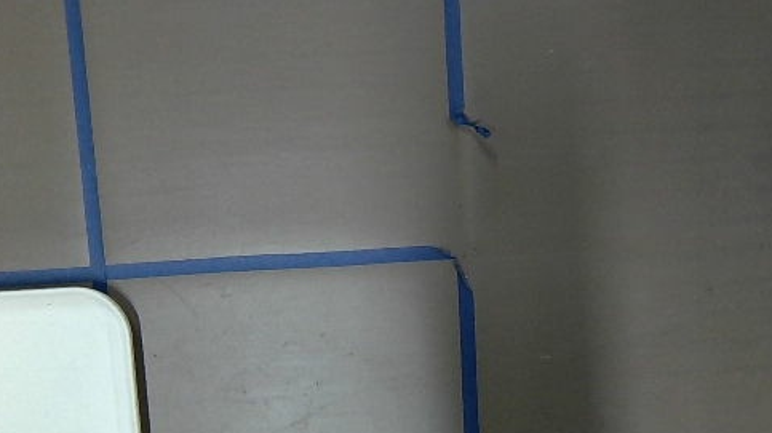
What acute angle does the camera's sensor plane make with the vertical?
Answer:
86°
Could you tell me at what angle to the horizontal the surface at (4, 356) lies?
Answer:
1°
